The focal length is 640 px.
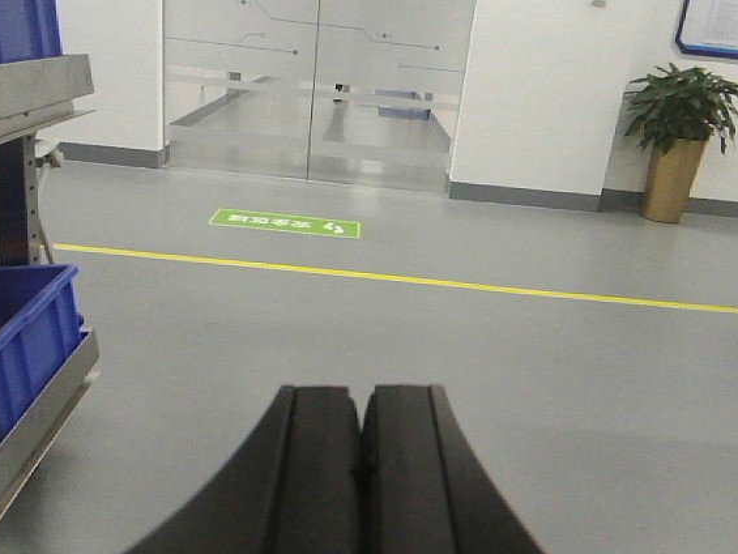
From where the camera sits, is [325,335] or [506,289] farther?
[506,289]

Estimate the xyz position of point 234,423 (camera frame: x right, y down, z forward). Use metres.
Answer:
(-0.345, 0.377, 1.656)

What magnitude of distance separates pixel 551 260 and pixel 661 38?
1.85 metres

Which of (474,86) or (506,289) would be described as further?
(474,86)

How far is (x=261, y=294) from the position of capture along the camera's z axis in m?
2.39

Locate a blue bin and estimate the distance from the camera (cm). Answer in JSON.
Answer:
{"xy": [5, 345], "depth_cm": 95.0}

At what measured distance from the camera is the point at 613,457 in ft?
5.57

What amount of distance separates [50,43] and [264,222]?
219.3 centimetres

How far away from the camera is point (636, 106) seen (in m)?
3.85

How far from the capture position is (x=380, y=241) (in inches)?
121.84

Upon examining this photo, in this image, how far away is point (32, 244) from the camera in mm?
1243

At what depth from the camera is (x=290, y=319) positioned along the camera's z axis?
87.73 inches

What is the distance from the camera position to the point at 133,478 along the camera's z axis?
1.44 m

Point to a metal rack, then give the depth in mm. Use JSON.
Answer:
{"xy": [25, 437], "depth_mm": 993}

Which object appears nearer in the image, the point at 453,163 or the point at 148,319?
the point at 148,319

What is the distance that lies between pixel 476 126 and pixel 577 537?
287.1 centimetres

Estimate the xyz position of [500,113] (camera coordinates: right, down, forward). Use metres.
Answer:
(0.800, -0.994, 3.849)

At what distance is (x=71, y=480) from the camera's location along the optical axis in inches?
55.90

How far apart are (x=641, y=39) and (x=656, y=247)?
4.559 ft
